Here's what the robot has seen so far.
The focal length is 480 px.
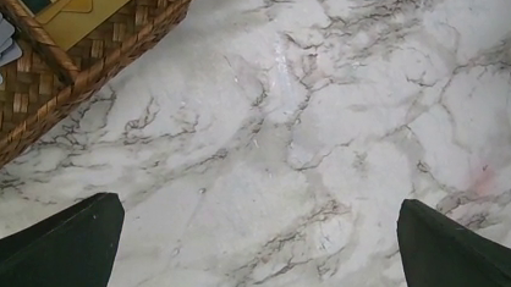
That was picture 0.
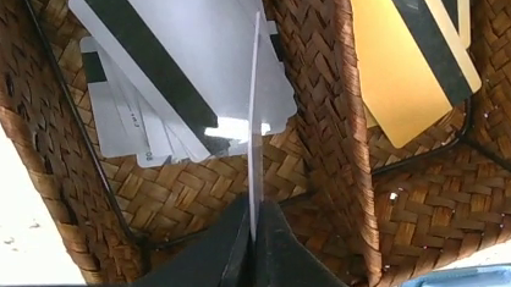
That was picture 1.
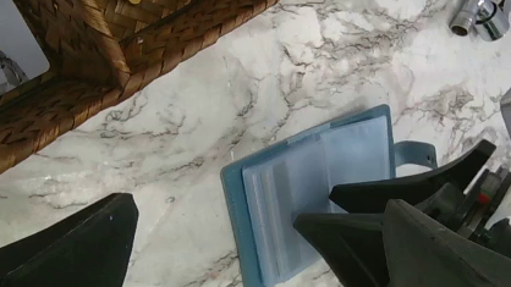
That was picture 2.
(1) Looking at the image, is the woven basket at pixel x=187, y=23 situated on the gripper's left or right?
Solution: Left!
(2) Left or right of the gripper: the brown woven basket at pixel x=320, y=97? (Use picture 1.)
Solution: My answer: right.
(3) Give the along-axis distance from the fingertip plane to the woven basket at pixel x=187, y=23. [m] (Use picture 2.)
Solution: 0.112 m along the approach axis.
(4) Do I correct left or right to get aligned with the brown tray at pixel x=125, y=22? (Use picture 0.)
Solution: Easy: left.
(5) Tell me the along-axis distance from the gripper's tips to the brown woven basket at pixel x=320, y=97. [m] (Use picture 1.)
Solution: 0.051 m forward.
